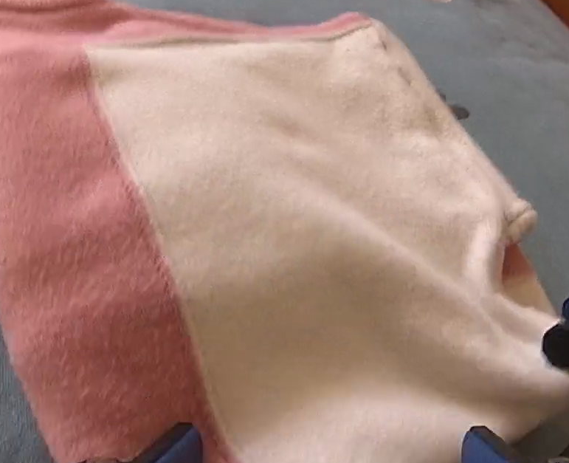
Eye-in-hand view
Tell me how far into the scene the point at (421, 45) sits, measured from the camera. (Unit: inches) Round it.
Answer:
Roughly 16 inches.
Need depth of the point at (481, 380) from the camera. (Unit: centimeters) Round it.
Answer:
Roughly 20 centimeters.
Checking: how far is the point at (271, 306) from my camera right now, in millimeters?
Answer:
Roughly 176 millimeters.
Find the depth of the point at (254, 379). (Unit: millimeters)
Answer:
Roughly 169 millimeters.
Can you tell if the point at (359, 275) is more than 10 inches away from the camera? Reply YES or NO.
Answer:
NO.
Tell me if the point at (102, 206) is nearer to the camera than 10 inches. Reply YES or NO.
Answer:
YES.
